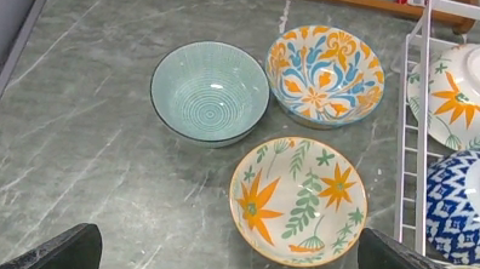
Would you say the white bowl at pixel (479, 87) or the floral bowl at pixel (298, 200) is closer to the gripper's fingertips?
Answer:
floral bowl
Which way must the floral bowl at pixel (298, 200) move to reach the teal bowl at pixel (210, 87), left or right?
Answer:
left
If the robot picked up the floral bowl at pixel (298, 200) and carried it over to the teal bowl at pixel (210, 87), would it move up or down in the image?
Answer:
up
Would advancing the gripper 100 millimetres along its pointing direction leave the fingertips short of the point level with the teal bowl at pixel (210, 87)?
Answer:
Yes
